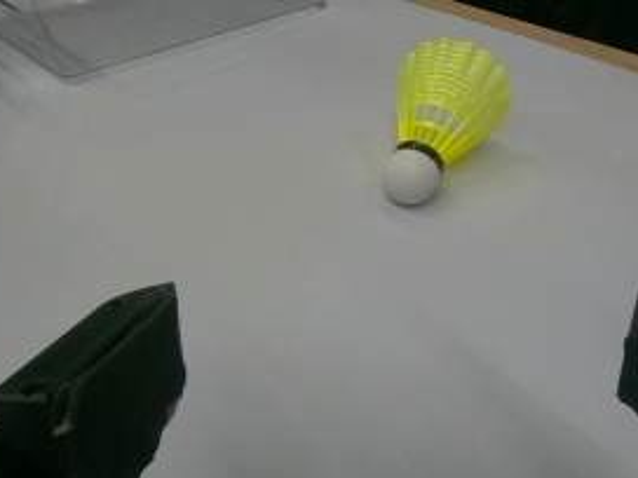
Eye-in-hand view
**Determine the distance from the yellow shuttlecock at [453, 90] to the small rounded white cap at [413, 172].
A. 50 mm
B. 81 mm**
A

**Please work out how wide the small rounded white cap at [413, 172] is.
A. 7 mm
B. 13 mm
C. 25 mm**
C

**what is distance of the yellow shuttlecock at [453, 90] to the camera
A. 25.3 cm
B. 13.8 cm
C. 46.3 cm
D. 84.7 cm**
A

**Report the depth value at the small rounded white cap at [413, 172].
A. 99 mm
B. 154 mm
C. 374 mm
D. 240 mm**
D

